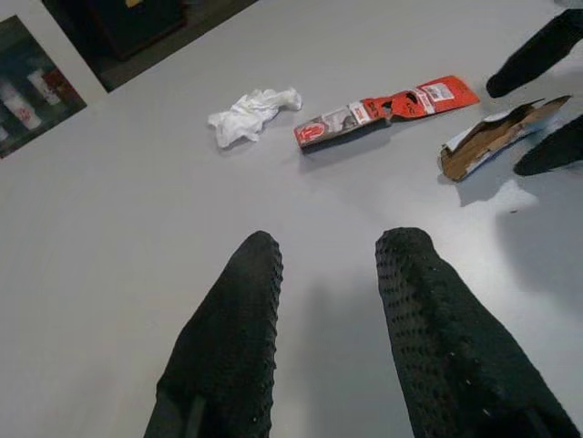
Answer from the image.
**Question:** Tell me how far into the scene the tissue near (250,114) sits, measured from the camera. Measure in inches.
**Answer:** 14.9 inches.

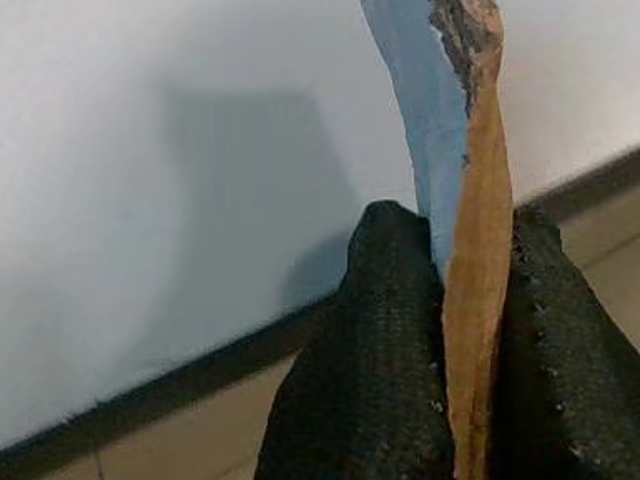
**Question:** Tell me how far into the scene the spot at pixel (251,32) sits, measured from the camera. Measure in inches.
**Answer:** 7.3 inches.

